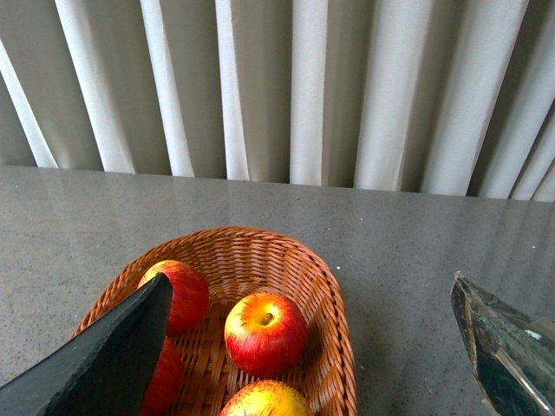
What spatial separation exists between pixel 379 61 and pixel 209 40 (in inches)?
11.56

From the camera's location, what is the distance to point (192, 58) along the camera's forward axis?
609mm

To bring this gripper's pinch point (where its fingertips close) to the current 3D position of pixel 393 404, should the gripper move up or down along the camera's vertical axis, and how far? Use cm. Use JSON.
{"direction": "down", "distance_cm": 15.4}

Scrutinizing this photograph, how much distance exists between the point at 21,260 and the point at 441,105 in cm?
71.8

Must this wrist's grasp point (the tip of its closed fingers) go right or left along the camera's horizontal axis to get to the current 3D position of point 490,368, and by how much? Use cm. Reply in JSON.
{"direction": "right", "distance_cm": 4.2}

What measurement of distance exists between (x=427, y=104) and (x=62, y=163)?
2.482ft

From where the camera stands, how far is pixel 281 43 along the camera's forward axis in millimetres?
588

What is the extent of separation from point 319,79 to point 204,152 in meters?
0.281

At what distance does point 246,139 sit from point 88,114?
364 mm

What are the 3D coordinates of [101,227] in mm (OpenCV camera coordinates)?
(-294, 24, 575)

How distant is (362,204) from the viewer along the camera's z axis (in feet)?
2.074

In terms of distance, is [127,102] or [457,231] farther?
[127,102]

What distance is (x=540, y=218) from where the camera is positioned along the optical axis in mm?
587

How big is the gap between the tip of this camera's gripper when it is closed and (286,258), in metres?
0.306

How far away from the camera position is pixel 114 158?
0.742 metres

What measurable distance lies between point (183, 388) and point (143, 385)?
0.858ft

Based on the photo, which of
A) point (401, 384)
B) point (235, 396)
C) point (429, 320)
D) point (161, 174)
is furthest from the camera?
point (161, 174)

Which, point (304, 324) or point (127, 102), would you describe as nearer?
point (304, 324)

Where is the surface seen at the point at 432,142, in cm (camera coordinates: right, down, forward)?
(28.9, -13.2, 64.3)

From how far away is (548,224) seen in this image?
0.571 m

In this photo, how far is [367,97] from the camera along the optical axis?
0.602 metres

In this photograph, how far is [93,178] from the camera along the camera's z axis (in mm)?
739

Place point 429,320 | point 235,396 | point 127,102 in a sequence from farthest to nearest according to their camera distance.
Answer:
point 127,102
point 429,320
point 235,396

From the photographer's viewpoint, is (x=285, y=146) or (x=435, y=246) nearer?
(x=435, y=246)

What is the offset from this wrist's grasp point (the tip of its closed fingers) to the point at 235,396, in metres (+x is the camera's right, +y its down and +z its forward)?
(-0.039, 0.109, 0.142)

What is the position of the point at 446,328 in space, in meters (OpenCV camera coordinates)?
(0.191, 0.130, 0.390)

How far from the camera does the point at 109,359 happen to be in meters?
0.069
